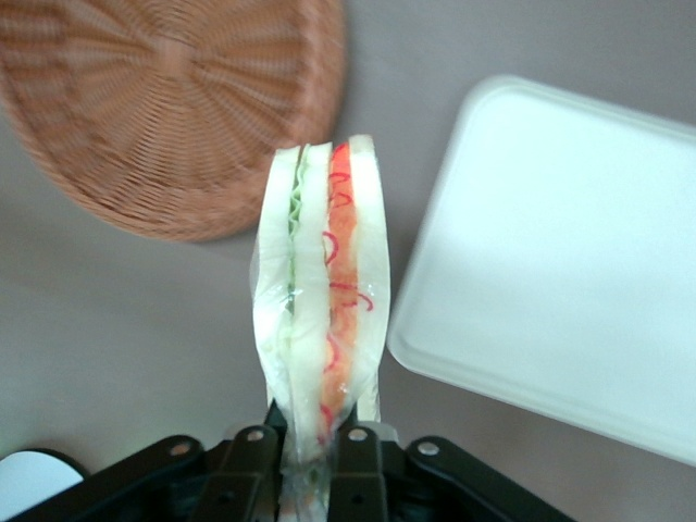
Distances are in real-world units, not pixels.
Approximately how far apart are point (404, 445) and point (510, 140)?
0.316 m

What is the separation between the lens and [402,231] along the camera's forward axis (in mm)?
378

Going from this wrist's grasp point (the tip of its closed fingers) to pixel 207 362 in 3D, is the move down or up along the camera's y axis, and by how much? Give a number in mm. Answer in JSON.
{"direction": "down", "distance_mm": 51}

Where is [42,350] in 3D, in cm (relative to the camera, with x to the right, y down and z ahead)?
(-35.4, 9.6, 48.1)

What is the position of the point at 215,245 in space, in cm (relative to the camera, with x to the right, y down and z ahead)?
(-13.1, -2.1, 41.0)

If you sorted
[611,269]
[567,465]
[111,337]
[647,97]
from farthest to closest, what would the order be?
[111,337], [567,465], [611,269], [647,97]

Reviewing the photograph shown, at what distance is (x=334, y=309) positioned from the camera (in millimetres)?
142

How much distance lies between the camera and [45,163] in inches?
13.93

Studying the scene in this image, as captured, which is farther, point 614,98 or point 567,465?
point 567,465

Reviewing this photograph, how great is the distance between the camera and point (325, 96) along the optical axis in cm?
30.1

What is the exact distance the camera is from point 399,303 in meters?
0.395

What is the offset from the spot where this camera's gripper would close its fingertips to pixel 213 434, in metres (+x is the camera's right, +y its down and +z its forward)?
(-0.144, 0.138, 0.314)

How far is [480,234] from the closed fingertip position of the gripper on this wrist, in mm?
253

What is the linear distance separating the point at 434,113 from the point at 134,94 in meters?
0.260

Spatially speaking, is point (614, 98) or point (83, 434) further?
point (83, 434)

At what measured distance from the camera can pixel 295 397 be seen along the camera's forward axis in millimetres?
129

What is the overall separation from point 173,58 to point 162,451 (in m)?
0.346

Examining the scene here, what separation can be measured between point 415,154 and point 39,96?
12.84 inches

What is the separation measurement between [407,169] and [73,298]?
0.380m

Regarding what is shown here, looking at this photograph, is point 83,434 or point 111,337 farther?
point 83,434

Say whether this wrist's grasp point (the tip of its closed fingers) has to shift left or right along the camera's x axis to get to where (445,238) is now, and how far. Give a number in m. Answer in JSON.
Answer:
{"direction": "right", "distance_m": 0.096}

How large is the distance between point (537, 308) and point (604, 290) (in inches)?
2.21

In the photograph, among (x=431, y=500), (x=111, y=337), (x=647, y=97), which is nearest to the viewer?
(x=431, y=500)

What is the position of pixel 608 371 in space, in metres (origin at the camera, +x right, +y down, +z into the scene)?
(0.236, 0.096, 0.384)

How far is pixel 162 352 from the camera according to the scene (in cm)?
45.6

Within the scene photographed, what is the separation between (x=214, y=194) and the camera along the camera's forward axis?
1.218 ft

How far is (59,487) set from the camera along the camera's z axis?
48.8cm
